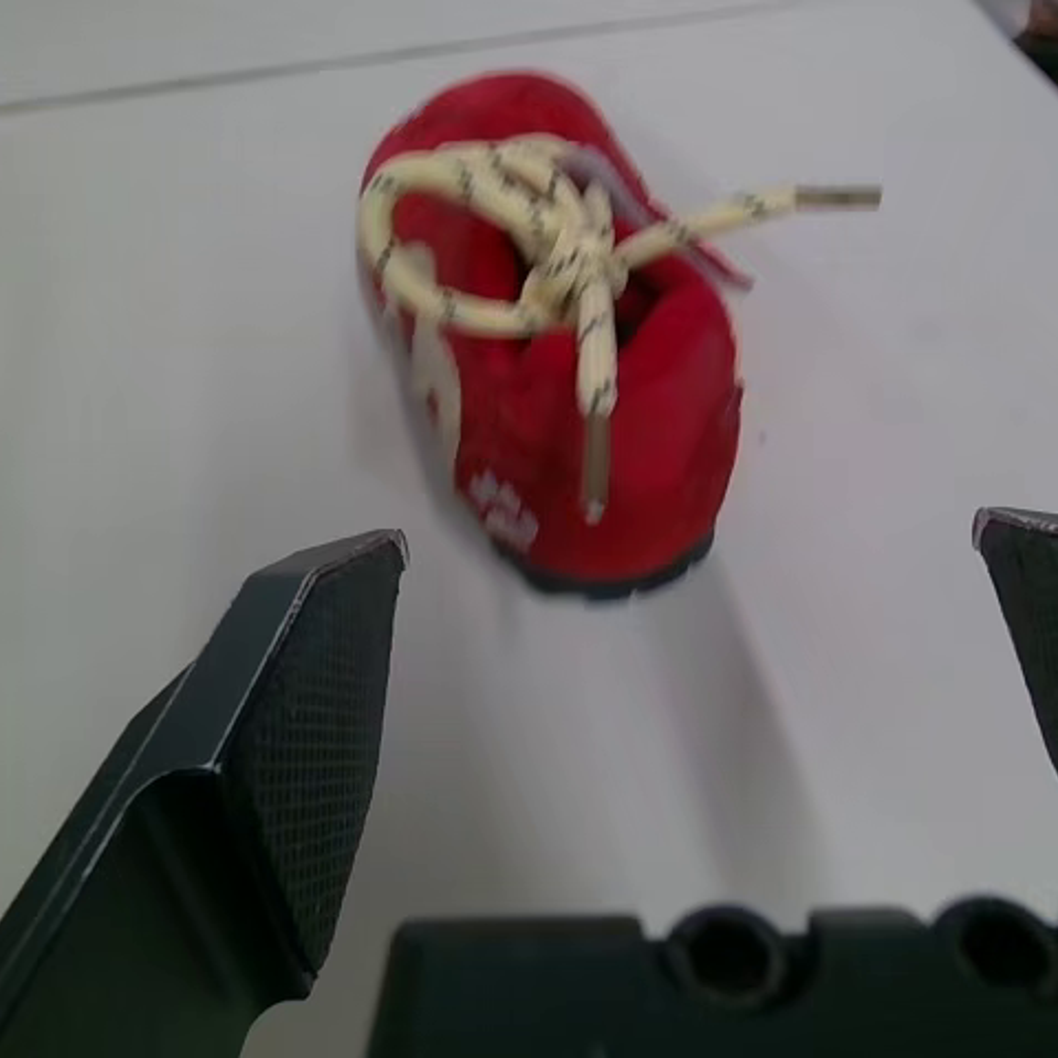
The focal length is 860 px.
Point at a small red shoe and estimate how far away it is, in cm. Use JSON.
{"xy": [565, 329], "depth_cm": 14.4}
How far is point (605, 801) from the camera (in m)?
0.155
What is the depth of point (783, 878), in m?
0.149
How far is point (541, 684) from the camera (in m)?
0.166
